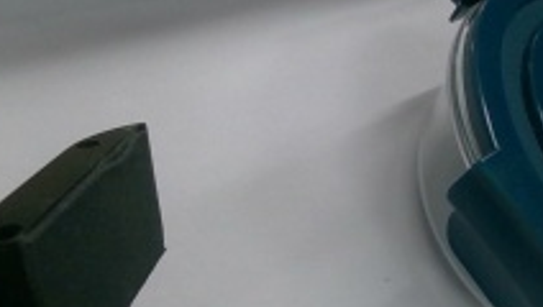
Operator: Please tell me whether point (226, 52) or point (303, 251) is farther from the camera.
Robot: Point (226, 52).
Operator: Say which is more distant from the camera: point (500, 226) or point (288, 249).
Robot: Point (288, 249).
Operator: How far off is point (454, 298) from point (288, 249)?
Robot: 6.5 cm.
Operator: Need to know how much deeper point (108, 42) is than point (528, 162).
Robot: 6.9 cm.
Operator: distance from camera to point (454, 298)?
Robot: 19.6 cm.
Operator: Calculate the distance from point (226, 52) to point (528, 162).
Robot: 12.7 cm.
